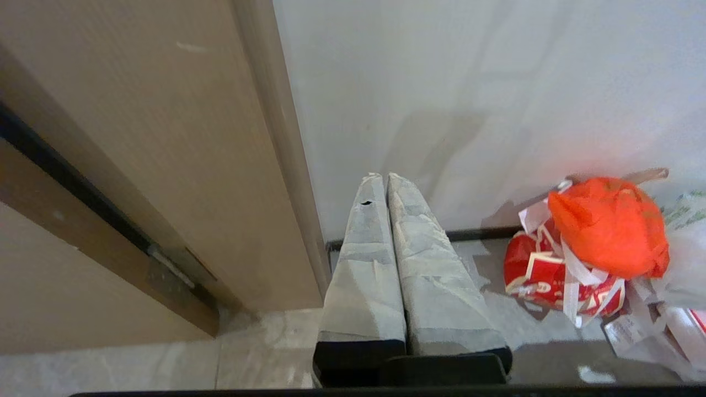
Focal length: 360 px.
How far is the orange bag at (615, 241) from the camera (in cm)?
66.2
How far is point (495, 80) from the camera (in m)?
0.528
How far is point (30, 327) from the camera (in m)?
0.655
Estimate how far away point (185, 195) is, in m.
0.438
